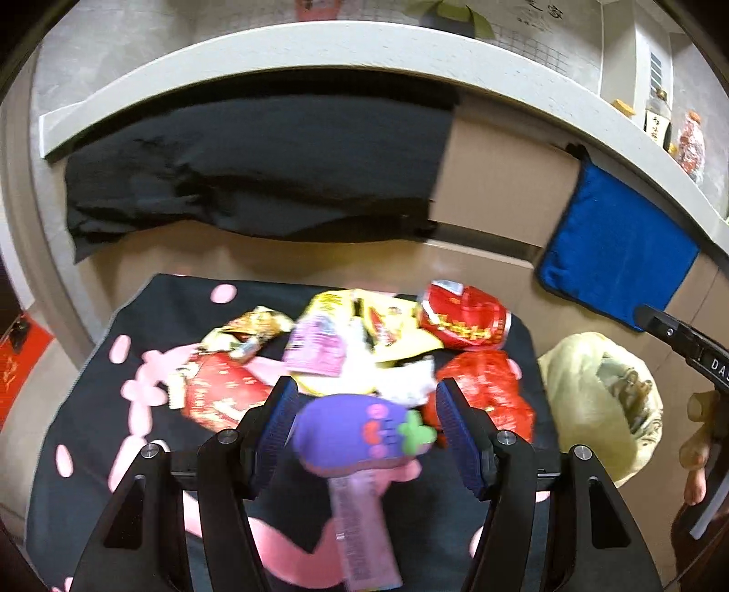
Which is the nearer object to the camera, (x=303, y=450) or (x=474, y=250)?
(x=303, y=450)

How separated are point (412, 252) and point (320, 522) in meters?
0.297

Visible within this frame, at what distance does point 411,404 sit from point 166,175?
376mm

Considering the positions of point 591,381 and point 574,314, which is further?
point 574,314

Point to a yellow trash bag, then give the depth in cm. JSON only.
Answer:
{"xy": [592, 401], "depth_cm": 23.5}

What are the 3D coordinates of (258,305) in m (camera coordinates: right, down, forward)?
(-0.137, -0.003, 0.341)

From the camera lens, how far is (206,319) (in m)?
0.316

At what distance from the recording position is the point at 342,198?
250mm

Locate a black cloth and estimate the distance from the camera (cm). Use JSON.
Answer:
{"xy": [255, 169], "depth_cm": 23.4}

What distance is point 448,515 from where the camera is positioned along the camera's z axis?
0.585 ft

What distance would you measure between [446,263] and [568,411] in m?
0.246

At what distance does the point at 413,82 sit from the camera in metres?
0.205

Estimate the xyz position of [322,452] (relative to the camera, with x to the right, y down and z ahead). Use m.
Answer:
(-0.032, 0.108, 0.189)

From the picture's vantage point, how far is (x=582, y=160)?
21.8 cm

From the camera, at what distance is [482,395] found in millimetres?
206

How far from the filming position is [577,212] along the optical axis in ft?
0.825

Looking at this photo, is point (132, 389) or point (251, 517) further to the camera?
point (132, 389)

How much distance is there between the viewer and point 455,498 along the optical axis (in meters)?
0.189

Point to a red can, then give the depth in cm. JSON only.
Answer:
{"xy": [463, 317], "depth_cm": 30.0}

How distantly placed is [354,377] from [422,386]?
0.075 metres
